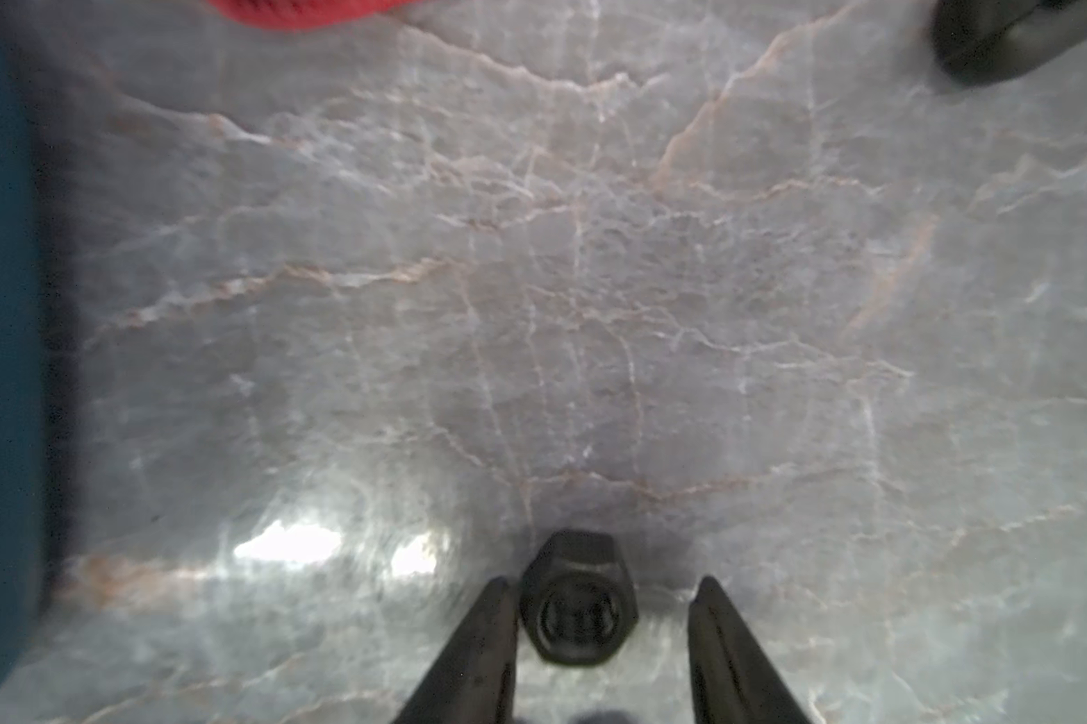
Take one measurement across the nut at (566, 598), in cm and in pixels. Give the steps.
Actual size: about 2.1 cm
Opposite edges: (520, 598), (635, 598)
Size in pixels = 635 - 520 = 115 px
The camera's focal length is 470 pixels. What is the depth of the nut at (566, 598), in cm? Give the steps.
Distance from the camera = focal length * actual size / size in pixels = 470 * 2.1 / 115 = 8.6 cm
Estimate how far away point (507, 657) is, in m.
0.089
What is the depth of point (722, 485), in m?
0.097
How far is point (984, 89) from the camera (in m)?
0.089
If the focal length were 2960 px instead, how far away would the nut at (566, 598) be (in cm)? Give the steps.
Distance from the camera = focal length * actual size / size in pixels = 2960 * 2.1 / 115 = 54.1 cm
